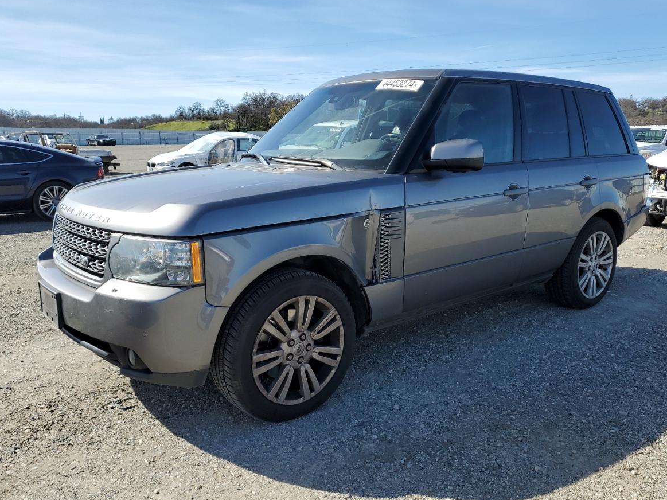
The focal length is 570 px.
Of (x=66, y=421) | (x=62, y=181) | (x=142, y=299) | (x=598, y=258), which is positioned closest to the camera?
(x=142, y=299)

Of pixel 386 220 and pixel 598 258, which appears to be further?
pixel 598 258

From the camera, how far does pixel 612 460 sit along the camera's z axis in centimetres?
288

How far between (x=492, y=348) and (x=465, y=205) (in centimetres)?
118

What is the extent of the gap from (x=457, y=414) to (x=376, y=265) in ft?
3.24

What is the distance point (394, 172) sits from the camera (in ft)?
11.6

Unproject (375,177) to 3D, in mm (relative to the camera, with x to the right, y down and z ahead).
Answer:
(253, -438, 3457)

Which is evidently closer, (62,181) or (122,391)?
(122,391)

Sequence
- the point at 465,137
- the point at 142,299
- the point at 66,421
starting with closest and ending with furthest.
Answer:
the point at 142,299 → the point at 66,421 → the point at 465,137

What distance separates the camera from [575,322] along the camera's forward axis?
16.0 ft

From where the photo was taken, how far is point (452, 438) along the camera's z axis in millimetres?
3073

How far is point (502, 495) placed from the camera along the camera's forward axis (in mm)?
2625

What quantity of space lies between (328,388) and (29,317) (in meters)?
3.08

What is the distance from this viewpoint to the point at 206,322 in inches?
111

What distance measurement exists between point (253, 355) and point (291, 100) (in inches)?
2490

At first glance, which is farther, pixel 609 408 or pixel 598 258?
pixel 598 258

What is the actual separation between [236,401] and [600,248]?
379cm

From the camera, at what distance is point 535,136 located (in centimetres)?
451

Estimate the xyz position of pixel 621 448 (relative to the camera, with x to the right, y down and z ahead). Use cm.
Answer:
(151, 104, 299)

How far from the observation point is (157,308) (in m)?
2.70

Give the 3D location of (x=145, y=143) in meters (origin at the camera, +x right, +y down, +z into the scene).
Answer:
(-21.26, -12.07, 65.57)

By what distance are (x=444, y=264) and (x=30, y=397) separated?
2.73 meters

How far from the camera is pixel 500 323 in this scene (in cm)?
484
